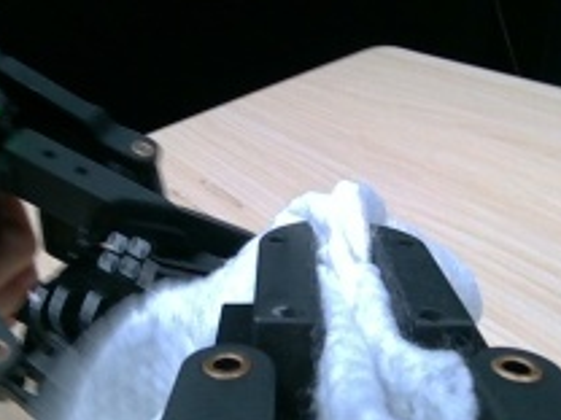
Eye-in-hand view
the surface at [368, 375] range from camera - 7.5 centimetres
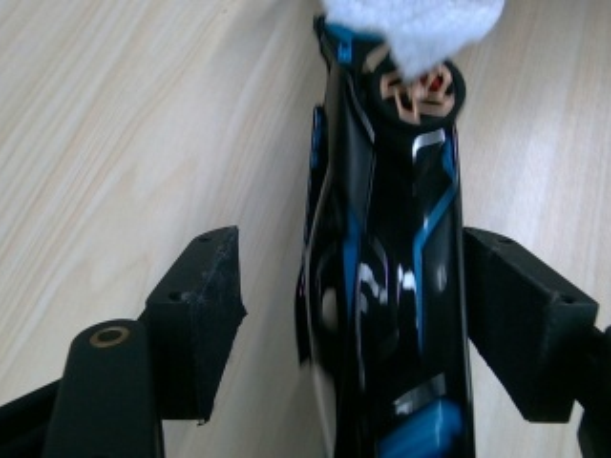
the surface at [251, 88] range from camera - 17.3 centimetres
